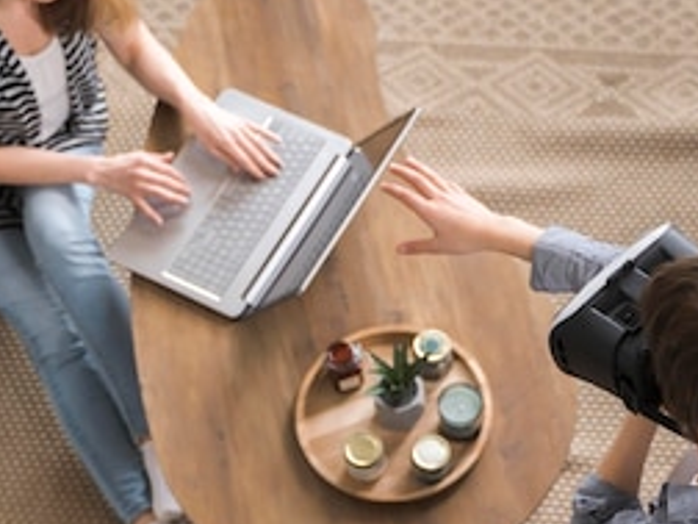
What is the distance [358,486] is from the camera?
2241 mm

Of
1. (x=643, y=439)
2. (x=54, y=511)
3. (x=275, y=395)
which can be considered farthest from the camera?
(x=54, y=511)

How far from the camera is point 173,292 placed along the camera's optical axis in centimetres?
240

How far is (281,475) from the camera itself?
2266 mm

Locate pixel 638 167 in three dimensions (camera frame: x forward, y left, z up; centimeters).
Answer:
(312, -56, 18)

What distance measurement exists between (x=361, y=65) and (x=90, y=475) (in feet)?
2.91

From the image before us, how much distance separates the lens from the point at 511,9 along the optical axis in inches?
131

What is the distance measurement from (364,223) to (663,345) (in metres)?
0.90

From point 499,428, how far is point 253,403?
1.17 ft

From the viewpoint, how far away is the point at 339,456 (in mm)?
2264

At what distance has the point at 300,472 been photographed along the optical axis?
2267mm

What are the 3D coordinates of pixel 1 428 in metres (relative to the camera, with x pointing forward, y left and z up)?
(2.92, 0.63, -0.30)

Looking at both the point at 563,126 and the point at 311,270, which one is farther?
the point at 563,126

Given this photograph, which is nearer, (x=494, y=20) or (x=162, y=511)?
(x=162, y=511)

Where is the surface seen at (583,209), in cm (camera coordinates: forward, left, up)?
(308, -45, 10)

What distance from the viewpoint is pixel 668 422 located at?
1706 mm

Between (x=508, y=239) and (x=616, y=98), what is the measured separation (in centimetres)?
119

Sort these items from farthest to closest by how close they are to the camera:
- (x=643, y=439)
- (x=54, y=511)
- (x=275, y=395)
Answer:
(x=54, y=511) → (x=275, y=395) → (x=643, y=439)

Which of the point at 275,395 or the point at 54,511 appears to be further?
the point at 54,511

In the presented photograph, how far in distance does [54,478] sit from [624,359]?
1.42 meters

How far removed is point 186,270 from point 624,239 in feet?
3.29

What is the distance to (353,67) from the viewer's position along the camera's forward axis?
2.59 m

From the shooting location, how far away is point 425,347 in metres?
2.30
